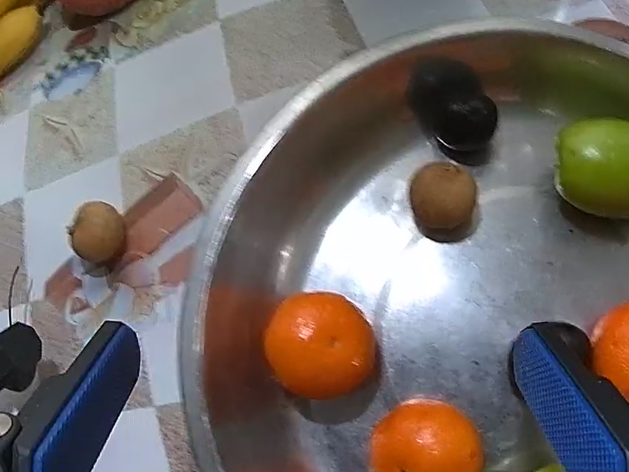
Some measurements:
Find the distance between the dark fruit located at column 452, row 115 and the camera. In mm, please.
Around 170mm.
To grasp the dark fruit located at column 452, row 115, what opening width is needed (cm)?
Around 2.6cm.
